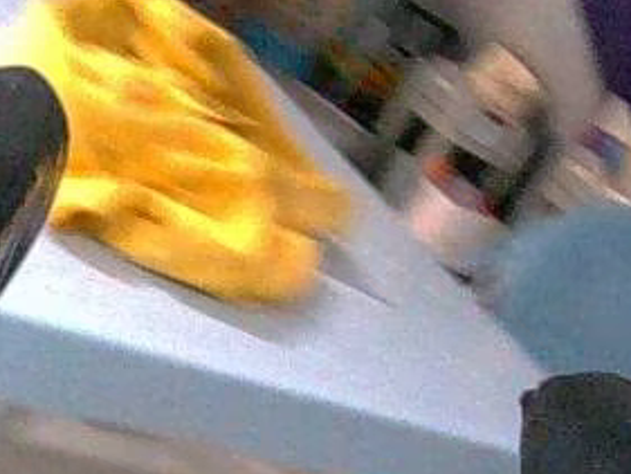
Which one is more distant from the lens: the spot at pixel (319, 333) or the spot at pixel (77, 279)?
My answer is the spot at pixel (319, 333).
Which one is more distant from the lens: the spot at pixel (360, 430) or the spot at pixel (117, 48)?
My answer is the spot at pixel (117, 48).
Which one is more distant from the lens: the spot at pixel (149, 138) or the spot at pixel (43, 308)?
My answer is the spot at pixel (149, 138).
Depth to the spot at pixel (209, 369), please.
Looks like 14 inches.
